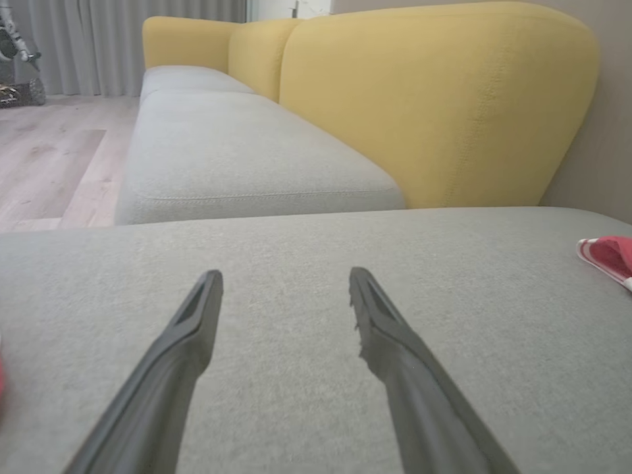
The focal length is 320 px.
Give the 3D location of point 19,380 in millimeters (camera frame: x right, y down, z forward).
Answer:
(-175, 85, 166)

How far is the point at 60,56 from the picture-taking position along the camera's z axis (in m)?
2.680

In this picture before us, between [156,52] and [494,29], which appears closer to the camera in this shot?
[494,29]

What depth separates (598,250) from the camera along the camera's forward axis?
1.246 feet

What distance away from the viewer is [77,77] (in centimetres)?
281.1

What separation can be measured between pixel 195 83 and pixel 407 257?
1.624 metres

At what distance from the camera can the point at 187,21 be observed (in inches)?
92.71

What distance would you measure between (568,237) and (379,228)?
266 mm

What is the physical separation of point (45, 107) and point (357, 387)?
3.225 meters

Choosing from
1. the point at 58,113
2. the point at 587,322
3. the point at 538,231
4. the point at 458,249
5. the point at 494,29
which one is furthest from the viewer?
the point at 58,113

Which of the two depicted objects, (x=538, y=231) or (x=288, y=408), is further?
(x=538, y=231)

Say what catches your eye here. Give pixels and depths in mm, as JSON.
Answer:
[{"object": "yellow backrest", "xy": [435, 99], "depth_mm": 673}]

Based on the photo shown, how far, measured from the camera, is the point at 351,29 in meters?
0.958

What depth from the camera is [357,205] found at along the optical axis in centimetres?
63.7

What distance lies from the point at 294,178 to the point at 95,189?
104.0 centimetres

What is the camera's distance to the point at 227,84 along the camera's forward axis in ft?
5.555

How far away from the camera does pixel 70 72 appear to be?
109.04 inches

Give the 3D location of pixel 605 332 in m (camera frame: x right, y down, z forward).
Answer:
(0.244, 0.080, 0.281)
